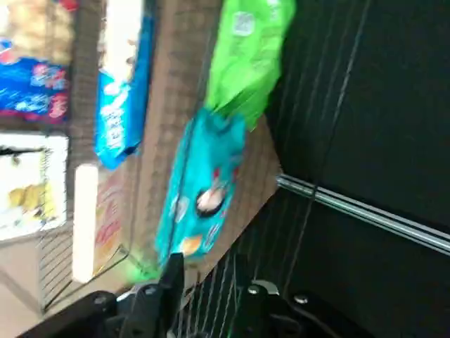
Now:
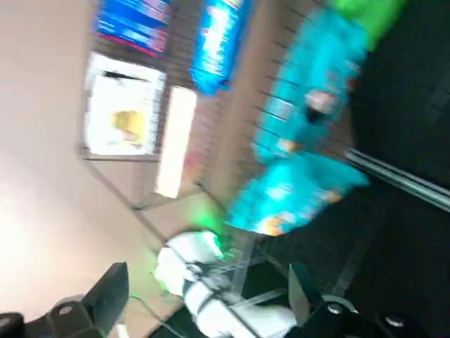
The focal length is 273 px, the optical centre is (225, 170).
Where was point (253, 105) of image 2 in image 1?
[174, 152]
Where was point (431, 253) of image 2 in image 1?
[357, 264]
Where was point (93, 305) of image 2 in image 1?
on the gripper
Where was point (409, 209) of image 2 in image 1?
[334, 225]
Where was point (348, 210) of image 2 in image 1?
[283, 234]
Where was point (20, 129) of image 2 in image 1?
out of view
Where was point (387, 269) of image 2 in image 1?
[324, 286]
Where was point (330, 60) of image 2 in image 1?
[210, 158]
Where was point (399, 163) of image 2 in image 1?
[320, 183]
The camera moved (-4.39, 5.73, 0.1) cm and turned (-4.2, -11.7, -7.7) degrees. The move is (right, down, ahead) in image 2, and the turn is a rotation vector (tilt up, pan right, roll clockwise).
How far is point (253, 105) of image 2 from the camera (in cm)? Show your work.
Match in image 1: (174, 152)
Lens distortion: small
Without the rotation = (174, 152) rotated by (4.2, 11.7, 7.7) degrees = (234, 129)
Parallax in y = 129 − 105 = 24 px
Pixels from centre = 129 − 170 = -41 px
Depth = (focal length × move down − pixels from centre × move ahead) / parallax = (273 × 5.73 − (-41) × 0.1) / 24 = (1564.29 − (-4.1)) / 24 = 1568.39 / 24 = 65.3 cm
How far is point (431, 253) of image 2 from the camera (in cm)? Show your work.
Match in image 1: (357, 264)
Lens distortion: small
Without the rotation = (357, 264) rotated by (4.2, 11.7, 7.7) degrees = (415, 275)
Parallax in y = 275 − 253 = 22 px
Pixels from centre = 275 − 170 = 105 px
Depth = (focal length × move down − pixels from centre × move ahead) / parallax = (273 × 5.73 − 105 × 0.1) / 22 = (1564.29 − 10.5) / 22 = 1553.79 / 22 = 70.6 cm
